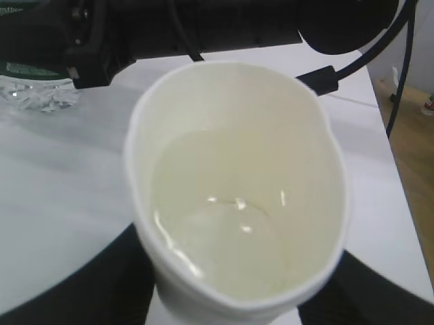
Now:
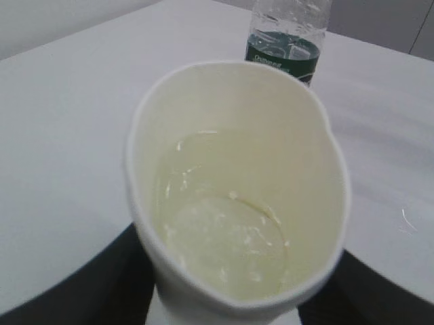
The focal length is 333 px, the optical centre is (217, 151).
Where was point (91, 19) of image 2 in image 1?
out of view
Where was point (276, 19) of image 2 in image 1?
out of view
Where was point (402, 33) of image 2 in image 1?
out of view
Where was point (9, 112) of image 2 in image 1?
out of view
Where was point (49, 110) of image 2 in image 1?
out of view
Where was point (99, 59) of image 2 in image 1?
out of view
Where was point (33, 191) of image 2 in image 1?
out of view
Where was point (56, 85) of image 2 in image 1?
out of view
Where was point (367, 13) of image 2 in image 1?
out of view
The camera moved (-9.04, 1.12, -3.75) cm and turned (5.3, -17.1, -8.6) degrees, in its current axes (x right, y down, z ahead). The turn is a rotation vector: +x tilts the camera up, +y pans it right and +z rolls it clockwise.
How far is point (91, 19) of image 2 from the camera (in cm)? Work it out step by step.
In image 1: out of view, so can't triangulate
Depth by eye ~ 48.8 cm
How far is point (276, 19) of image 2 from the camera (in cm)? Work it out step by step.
In image 1: out of view, so can't triangulate
Depth by eye ~ 25.8 cm
